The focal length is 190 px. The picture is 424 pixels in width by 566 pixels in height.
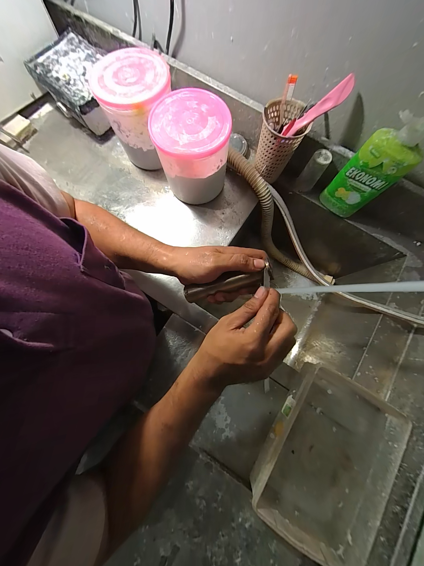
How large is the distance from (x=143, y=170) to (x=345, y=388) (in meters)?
0.73

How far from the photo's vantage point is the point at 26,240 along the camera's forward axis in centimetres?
16.4

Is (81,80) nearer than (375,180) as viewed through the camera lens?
No

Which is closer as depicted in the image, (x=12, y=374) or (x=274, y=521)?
(x=12, y=374)

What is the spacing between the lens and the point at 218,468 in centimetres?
36.2

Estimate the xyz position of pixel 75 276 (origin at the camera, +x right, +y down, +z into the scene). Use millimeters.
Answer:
(-142, -7, 197)

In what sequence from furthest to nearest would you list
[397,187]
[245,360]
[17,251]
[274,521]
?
[397,187], [274,521], [245,360], [17,251]

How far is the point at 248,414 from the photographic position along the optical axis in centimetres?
40.2

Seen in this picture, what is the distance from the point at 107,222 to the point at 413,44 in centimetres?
54.2

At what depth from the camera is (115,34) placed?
0.51 metres

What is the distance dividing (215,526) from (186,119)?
757mm

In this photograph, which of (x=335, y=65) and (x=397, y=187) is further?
(x=397, y=187)

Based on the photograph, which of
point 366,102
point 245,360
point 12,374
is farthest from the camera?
point 366,102

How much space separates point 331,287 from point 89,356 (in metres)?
0.38

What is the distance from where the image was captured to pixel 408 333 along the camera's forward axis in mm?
446

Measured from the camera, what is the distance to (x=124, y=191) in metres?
0.51

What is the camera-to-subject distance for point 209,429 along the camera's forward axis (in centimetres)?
39.2

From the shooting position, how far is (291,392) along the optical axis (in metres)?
0.40

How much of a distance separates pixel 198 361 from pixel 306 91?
0.57m

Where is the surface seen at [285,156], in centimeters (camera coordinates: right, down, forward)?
(16.6, -28.6, 42.7)

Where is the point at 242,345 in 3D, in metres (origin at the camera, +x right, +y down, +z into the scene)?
(0.033, 0.068, 0.204)

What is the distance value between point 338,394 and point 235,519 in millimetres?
305

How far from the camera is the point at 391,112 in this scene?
1.149ft
